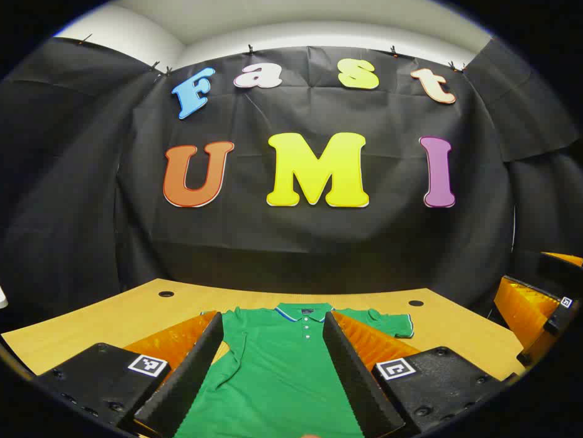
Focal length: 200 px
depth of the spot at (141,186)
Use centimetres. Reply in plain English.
The estimated depth of the spot at (141,186) from the camera is 63.5 centimetres.
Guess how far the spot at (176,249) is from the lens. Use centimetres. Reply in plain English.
The depth of the spot at (176,249) is 65.5 centimetres.
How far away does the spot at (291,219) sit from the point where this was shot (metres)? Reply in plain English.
Looking through the camera, the spot at (291,219) is about 0.647 metres away.
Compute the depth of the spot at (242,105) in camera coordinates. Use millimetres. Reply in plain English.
Seen from the camera, the spot at (242,105) lies at a depth of 687 millimetres.
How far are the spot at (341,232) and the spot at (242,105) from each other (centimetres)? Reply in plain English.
In the real scene, the spot at (341,232) and the spot at (242,105) are separated by 69.3 centimetres, point to point.
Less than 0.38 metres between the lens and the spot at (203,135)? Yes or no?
No.
